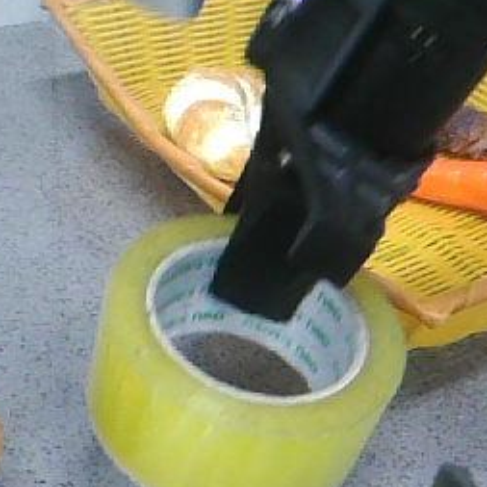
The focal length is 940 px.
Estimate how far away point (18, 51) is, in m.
0.735
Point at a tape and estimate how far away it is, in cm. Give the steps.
Location: (201, 416)
Endpoints: (100, 318), (369, 434)
Apparent span = √((369 − 100)² + (434 − 318)²) = 293 px
True span ≈ 9.8 cm
Distance from the camera = focal length × true span ÷ apparent span = 940 × 9.8 ÷ 293 = 31.4 cm
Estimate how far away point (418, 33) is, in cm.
27.8
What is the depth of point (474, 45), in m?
0.279
